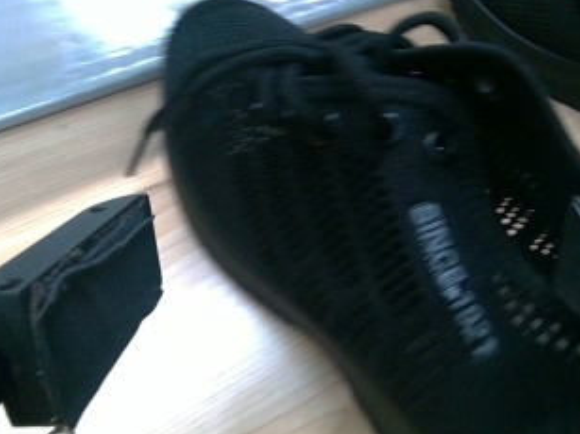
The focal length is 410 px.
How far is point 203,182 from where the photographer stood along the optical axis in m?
0.170

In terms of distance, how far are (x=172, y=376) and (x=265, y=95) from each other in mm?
114

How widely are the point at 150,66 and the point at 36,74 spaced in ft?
0.198

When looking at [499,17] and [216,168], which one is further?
[499,17]

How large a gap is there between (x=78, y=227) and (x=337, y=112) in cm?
9.4

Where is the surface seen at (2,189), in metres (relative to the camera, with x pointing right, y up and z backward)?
(-0.134, 0.013, -0.205)

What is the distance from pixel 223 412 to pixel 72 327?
104 mm

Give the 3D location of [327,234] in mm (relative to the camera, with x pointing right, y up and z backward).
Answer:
(13, -6, -142)

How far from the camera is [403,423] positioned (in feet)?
0.402

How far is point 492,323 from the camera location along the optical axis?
0.387 feet

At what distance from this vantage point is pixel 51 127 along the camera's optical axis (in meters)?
0.226

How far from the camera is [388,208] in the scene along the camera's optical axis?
5.28 inches

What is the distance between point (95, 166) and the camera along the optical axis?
213 millimetres

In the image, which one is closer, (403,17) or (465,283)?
(465,283)

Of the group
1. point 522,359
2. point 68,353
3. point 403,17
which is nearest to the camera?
point 68,353

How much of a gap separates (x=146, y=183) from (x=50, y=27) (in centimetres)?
13.8

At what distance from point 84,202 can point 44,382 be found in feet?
0.503

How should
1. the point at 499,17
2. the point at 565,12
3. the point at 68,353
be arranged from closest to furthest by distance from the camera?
1. the point at 68,353
2. the point at 565,12
3. the point at 499,17

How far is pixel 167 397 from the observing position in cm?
15.9

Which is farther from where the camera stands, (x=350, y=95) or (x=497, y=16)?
(x=497, y=16)

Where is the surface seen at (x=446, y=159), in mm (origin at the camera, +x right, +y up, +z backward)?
(56, 20, -140)

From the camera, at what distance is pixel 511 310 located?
118 millimetres

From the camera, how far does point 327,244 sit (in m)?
0.141
